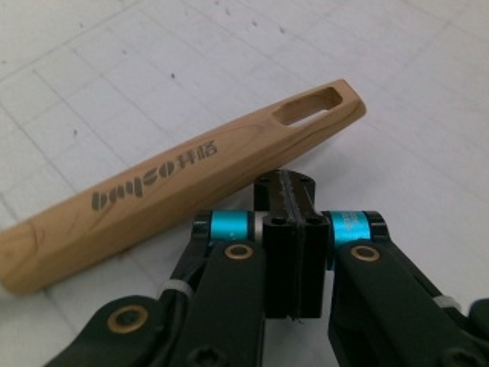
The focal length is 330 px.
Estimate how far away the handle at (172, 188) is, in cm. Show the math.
True span ≈ 2.1 cm
Edge pixels: (157, 156), (187, 218)
Span in pixels = √((187 − 157)² + (218 − 156)²) = 69 px
Depth = focal length × true span ÷ span in pixels = 330 × 2.1 ÷ 69 = 10.0 cm
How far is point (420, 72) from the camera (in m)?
0.15
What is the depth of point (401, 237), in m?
0.11
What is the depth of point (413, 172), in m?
0.12
